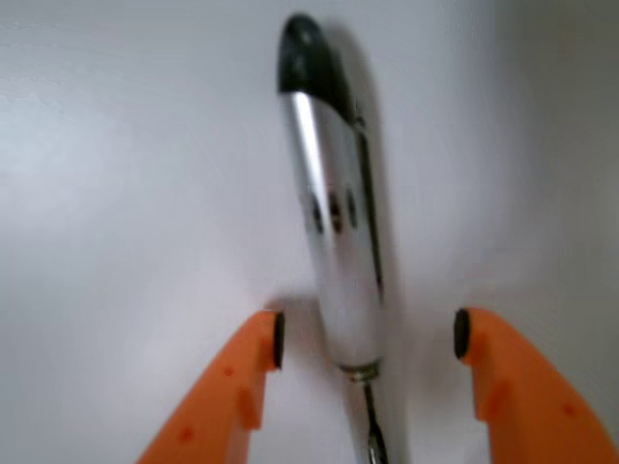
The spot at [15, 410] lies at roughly 114 mm from the camera.
